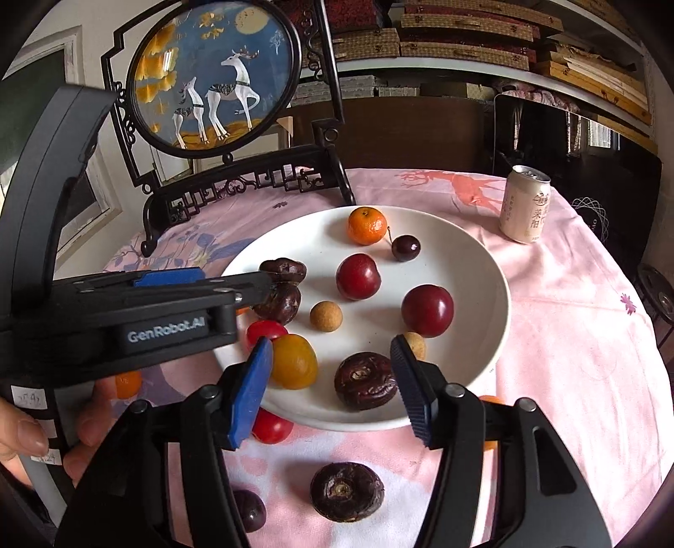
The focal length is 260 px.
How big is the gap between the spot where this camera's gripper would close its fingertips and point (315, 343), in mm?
76

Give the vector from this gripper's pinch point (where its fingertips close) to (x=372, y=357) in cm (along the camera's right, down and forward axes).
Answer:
(2.4, 1.6, 3.1)

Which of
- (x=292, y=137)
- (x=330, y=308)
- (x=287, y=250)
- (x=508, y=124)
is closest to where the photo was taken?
(x=330, y=308)

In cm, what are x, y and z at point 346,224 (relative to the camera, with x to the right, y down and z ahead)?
(1.6, -6.1, 30.6)

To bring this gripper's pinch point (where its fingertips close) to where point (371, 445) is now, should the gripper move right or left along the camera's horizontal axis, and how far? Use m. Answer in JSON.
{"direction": "right", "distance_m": 0.023}

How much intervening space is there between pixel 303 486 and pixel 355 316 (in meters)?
0.142

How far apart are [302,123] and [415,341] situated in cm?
114.9

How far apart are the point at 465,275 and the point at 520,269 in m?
0.081

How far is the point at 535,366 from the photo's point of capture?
0.150 m

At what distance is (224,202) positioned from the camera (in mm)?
479

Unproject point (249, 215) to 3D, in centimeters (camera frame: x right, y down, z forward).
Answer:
(-14.2, -10.1, 41.5)

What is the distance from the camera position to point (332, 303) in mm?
201

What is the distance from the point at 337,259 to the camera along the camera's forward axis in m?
0.282

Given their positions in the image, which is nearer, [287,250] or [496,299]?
[496,299]

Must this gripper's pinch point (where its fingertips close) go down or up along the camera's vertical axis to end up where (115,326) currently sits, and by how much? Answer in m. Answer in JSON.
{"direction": "up", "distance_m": 0.021}

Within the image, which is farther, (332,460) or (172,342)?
(332,460)

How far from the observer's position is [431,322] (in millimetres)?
169

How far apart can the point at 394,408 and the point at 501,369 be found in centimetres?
9.5

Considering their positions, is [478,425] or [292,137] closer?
[478,425]

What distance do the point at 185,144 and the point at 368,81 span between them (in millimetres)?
888

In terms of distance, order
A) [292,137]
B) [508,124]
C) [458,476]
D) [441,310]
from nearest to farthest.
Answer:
1. [458,476]
2. [441,310]
3. [508,124]
4. [292,137]

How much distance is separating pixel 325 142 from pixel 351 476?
42.9cm

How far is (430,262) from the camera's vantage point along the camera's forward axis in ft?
0.832

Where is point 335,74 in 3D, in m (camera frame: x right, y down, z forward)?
(0.003, -0.312, 0.315)

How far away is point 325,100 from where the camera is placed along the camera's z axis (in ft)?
3.157

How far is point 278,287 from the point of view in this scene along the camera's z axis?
0.717 feet

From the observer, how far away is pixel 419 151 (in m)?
0.920
